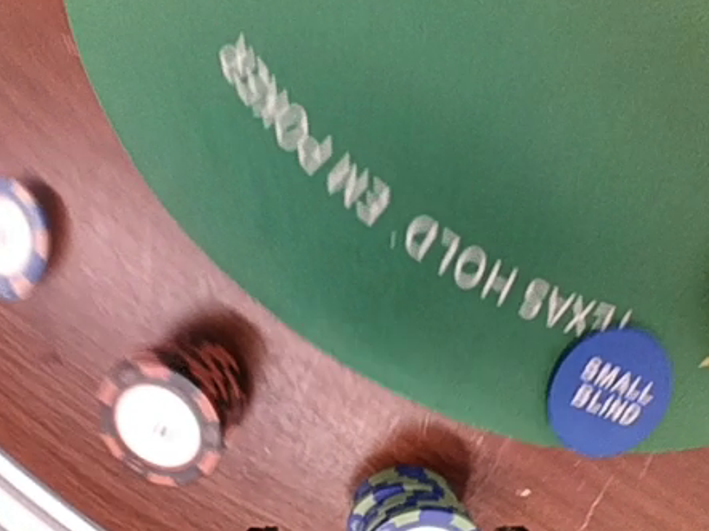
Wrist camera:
In this image, the depth of the green mat at (418,80) is roughly 16.2 centimetres.
The photo places pixel (167,19) at a depth of 16.1 centimetres.
Measured from the camera, pixel (181,178) is 16.9 centimetres away.
Pixel (367,15) lies at roughly 15.9 centimetres from the camera.
The camera is separated from pixel (282,103) by 16.4 centimetres.
distance from the green mat at (418,80) to pixel (282,103) is roughly 4.3 centimetres
